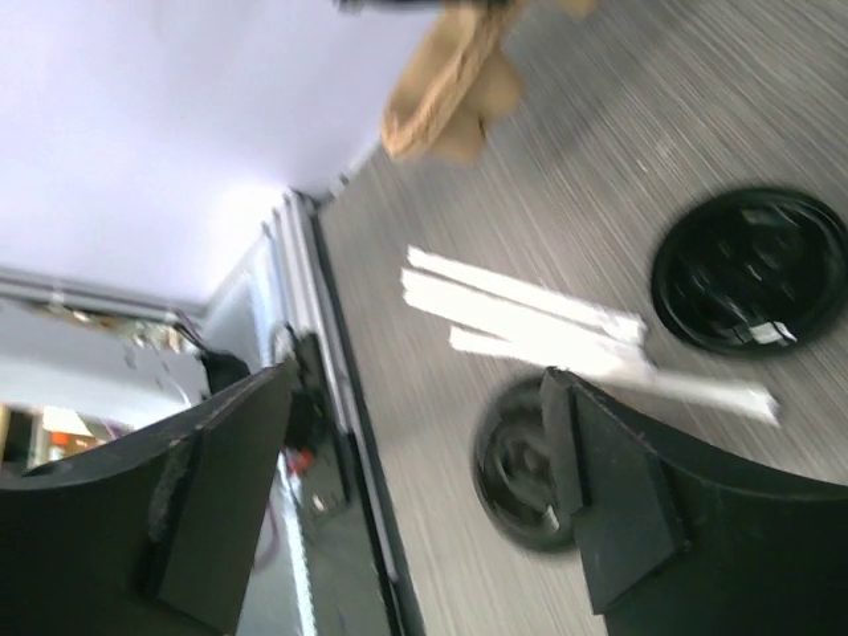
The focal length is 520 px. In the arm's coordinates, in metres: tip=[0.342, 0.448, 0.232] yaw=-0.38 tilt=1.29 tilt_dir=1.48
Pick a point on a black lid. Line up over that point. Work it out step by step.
Black lid: pixel (749, 277)
Going straight down, the gripper lands at: (677, 428)
Gap right in the image ≈ 0.053 m
Gap up in the image ≈ 0.072 m
Image right, in the arm's axes = (cos(yaw), sin(yaw)) = (cos(-0.38), sin(-0.38)) = (0.929, -0.371)
Image up, in the arm's axes = (-sin(yaw), cos(yaw)) = (0.371, 0.929)
Move = gap right × image right + gap up × image up = 0.053 × (0.929, -0.371) + 0.072 × (0.371, 0.929) = (0.076, 0.047) m
New position = tip + move = (0.342, 0.448) + (0.076, 0.047) = (0.418, 0.495) m
Length of the move = √(0.076² + 0.047²) = 0.089 m
Lined up before the move (within 0.02 m)? 0.089 ≥ 0.02, so no
